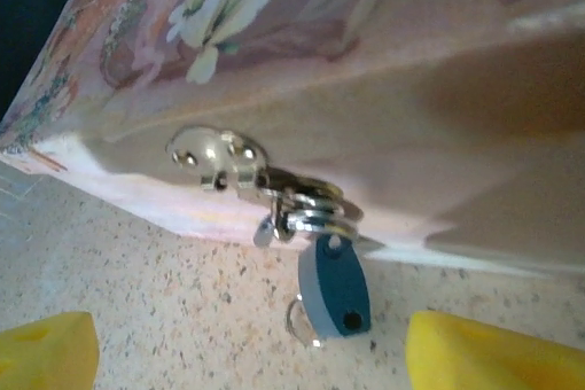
Switching this landscape shot to portrait by rotating it 90 degrees to the left, is the metal clasp above or below the padlock? Answer: below
From the camera's viewpoint, should the metal clasp be moved left or right to close the sideways gap to the padlock? Answer: right
